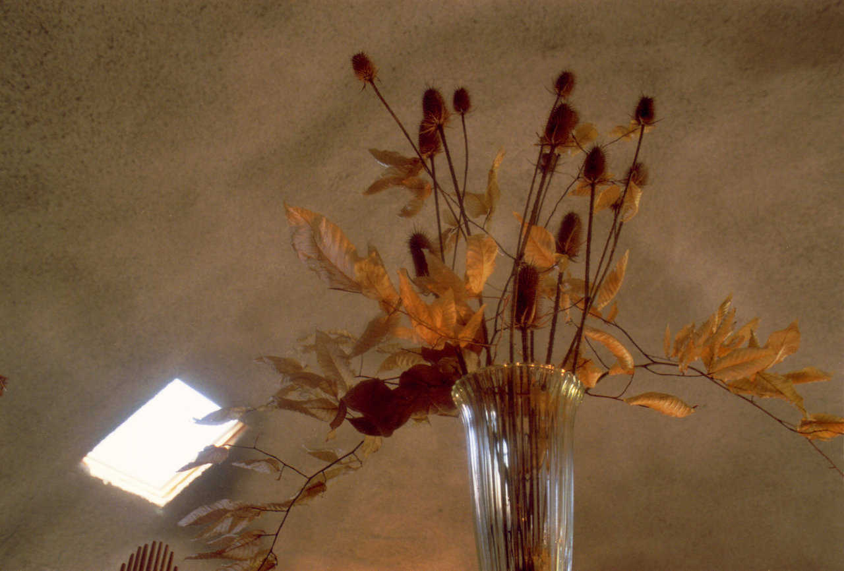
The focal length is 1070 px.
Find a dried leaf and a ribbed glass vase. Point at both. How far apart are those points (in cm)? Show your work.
Dried leaf: at (323, 248), depth ≈ 111.7 cm
Ribbed glass vase: at (521, 464), depth ≈ 114.0 cm
Offset in the image plane ≈ 31.1 cm
Depth offset = 114.0 − 111.7 = 2.3 cm
Straight-line distance = √(offset in the image plane² + depth offset²) = √(31.1² + 2.3²) = 31.2 cm
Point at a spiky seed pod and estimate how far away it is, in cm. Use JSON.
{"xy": [527, 296], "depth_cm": 117.9}
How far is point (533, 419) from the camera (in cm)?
115.5
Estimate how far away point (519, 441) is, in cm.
114.7
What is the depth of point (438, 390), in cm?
122.2
